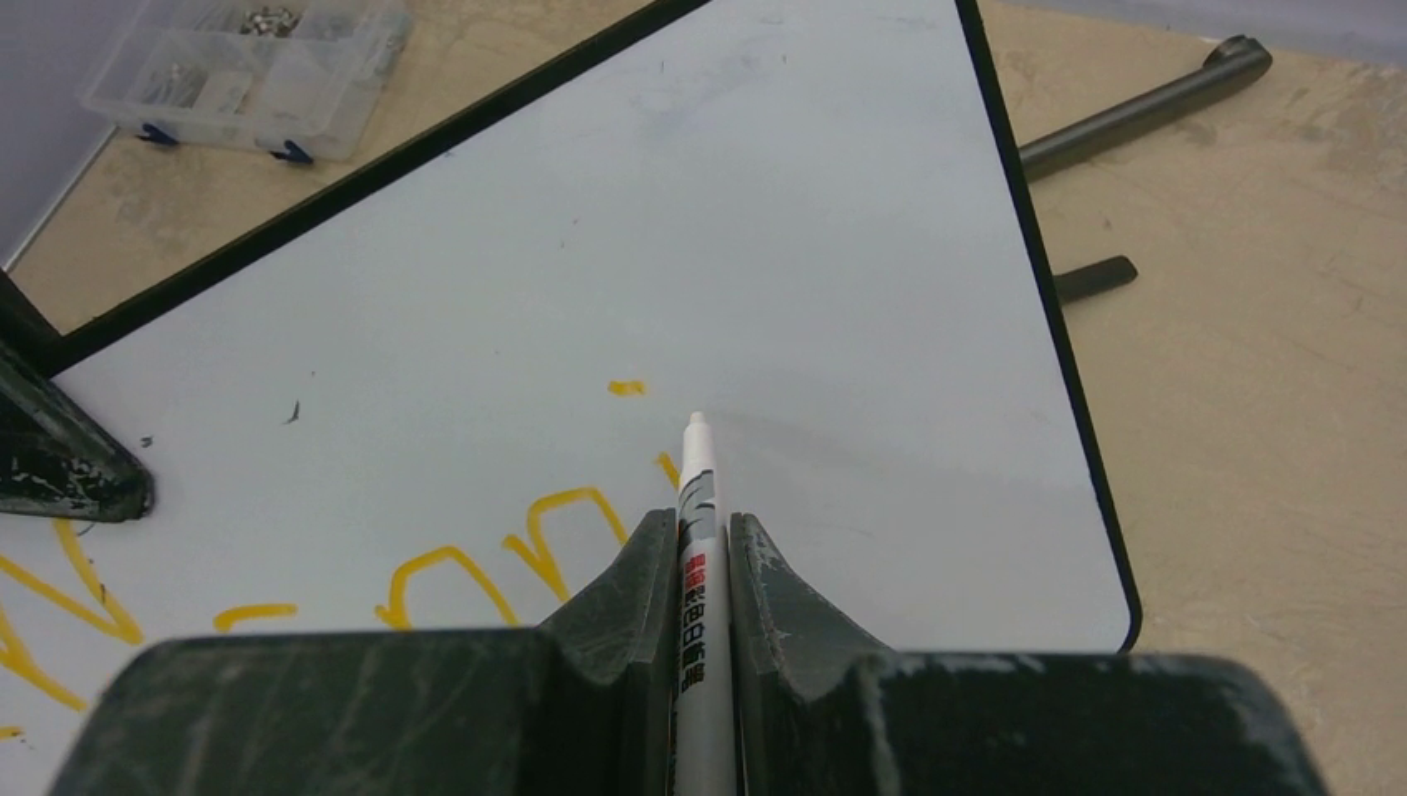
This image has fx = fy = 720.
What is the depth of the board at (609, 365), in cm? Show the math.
Real size ≈ 25.0 cm
Opposite edges: (110, 431), (1055, 307)
Size in the image = √((1055 - 110)² + (431 - 307)²) = 953 px
Distance from the camera = focal length · real size / size in the image = 720 · 25.0 / 953 = 18.9 cm
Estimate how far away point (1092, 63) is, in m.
0.42
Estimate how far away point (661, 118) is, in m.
0.17
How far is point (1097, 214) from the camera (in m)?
0.39
